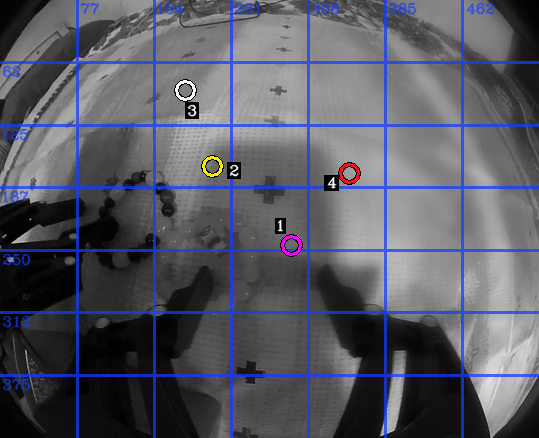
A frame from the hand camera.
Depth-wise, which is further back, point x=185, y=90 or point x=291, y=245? Point x=185, y=90.
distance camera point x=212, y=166 142 millimetres.
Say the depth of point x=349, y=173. 140 millimetres.
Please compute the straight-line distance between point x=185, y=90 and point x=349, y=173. 188 millimetres.
